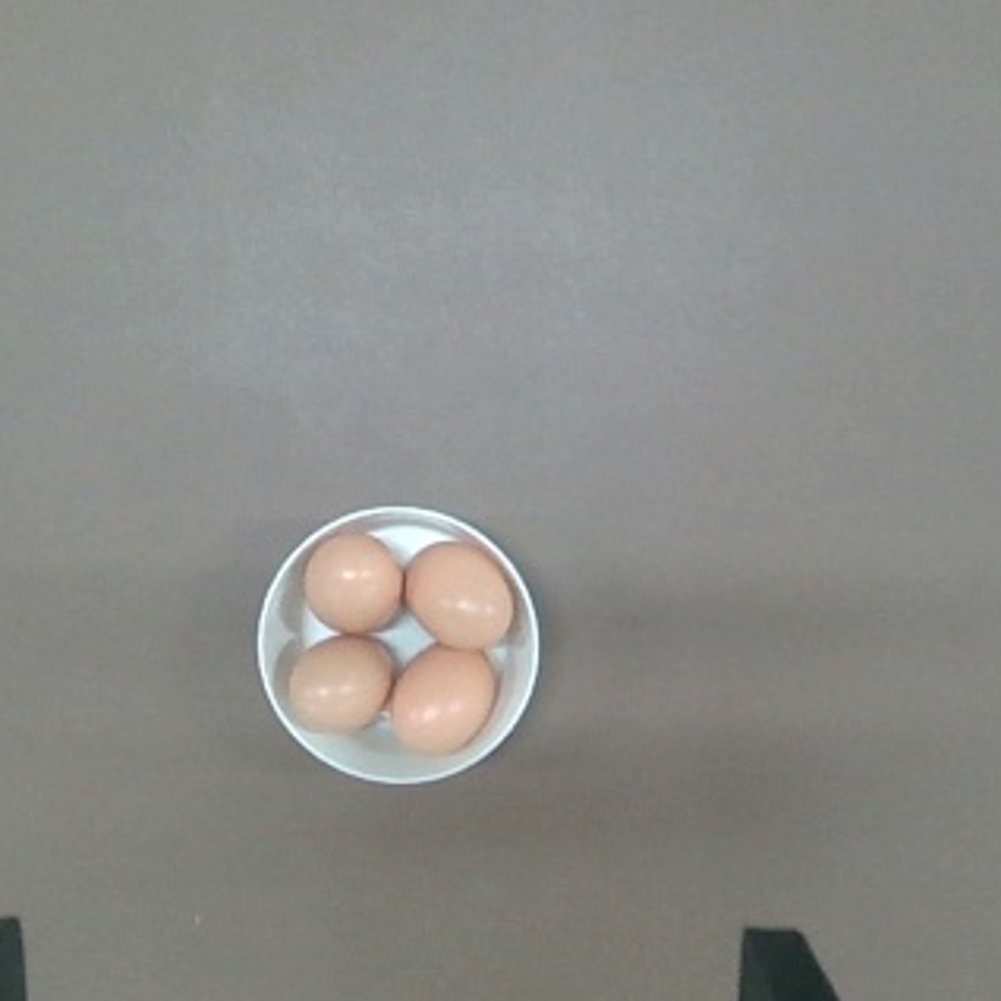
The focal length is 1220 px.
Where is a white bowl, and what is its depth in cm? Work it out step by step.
Location: (373, 753)
Edge pixels: (259, 645), (536, 645)
Apparent size = 536 - 259 = 277 px
True size ≈ 12.0 cm
Distance from the camera = focal length * true size / apparent size = 1220 * 12.0 / 277 = 52.9 cm
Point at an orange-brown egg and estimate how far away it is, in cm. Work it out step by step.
Location: (344, 675)
Edge pixels: (291, 684), (388, 684)
Apparent size = 388 - 291 = 97 px
True size ≈ 4.2 cm
Distance from the camera = focal length * true size / apparent size = 1220 * 4.2 / 97 = 52.8 cm
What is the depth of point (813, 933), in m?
0.570
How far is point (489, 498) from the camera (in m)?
0.555
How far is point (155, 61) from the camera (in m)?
0.541
